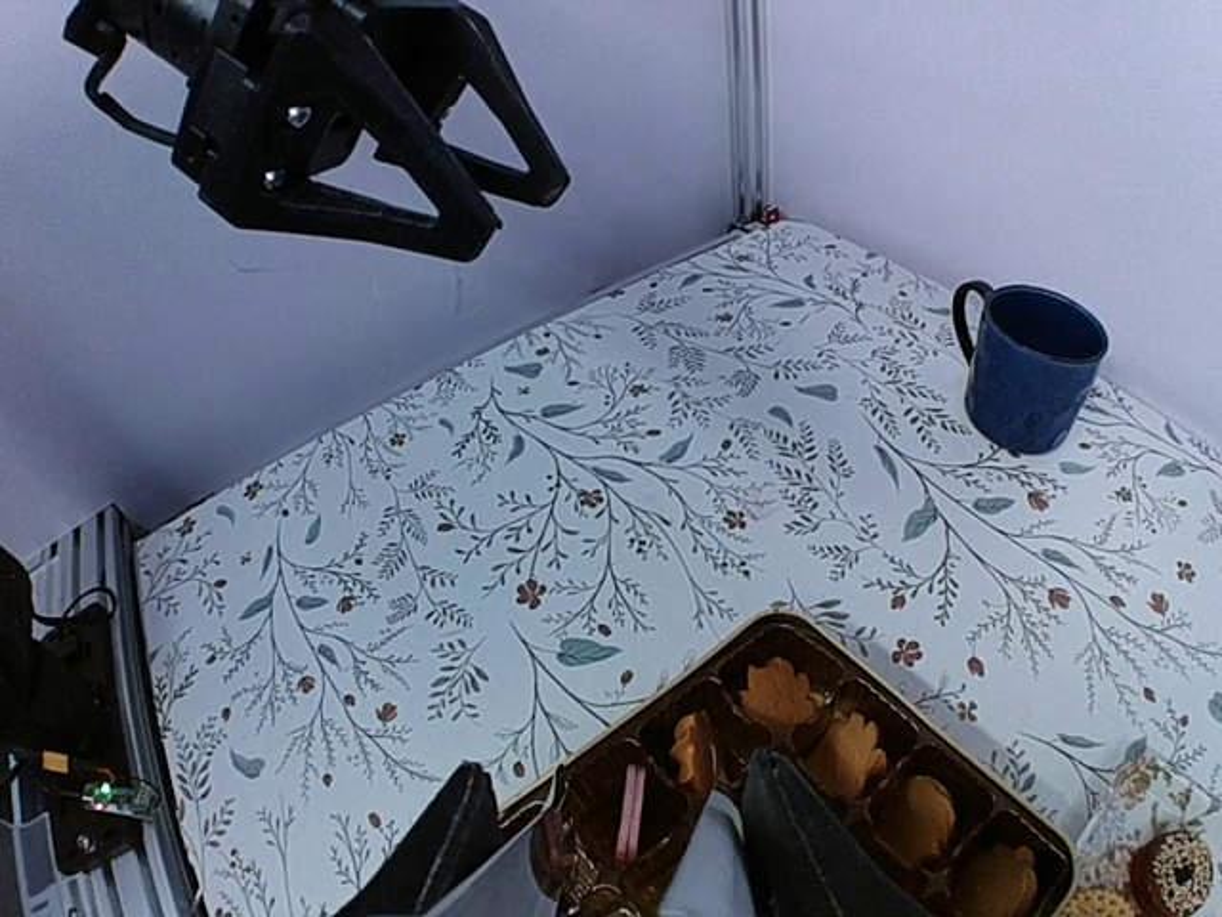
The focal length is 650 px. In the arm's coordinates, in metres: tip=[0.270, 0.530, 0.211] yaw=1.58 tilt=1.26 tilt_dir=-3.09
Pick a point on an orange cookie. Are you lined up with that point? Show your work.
Orange cookie: at (778, 698)
Where the gripper would land, going straight down: (679, 914)
Gap right in the picture: about 0.049 m
Gap up in the picture: about 0.088 m
Picture right, in the arm's axes = (cos(yaw), sin(yaw)) = (cos(1.58), sin(1.58)) = (-0.009, 1.000)
Picture up, in the arm's axes = (-sin(yaw), cos(yaw)) = (-1.000, -0.009)
Move = gap right * picture right + gap up * picture up = 0.049 * (-0.009, 1.000) + 0.088 * (-1.000, -0.009) = (-0.088, 0.048) m
New position = tip + move = (0.270, 0.530) + (-0.088, 0.048) = (0.182, 0.578) m
Distance to move = sqrt((-0.088)^2 + 0.048^2) = 0.100 m
Lined up (within 0.02 m)? 0.100 >= 0.02, so no
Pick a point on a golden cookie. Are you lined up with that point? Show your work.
Golden cookie: at (846, 759)
Where the gripper would land, going straight down: (679, 914)
Gap right in the picture: about 0.073 m
Gap up in the picture: about 0.053 m
Picture right, in the arm's axes = (cos(yaw), sin(yaw)) = (cos(1.58), sin(1.58)) = (-0.009, 1.000)
Picture up, in the arm's axes = (-sin(yaw), cos(yaw)) = (-1.000, -0.009)
Move = gap right * picture right + gap up * picture up = 0.073 * (-0.009, 1.000) + 0.053 * (-1.000, -0.009) = (-0.054, 0.073) m
New position = tip + move = (0.270, 0.530) + (-0.054, 0.073) = (0.216, 0.603) m
Distance to move = sqrt((-0.054)^2 + 0.073^2) = 0.091 m
Lined up (within 0.02 m)? 0.091 >= 0.02, so no
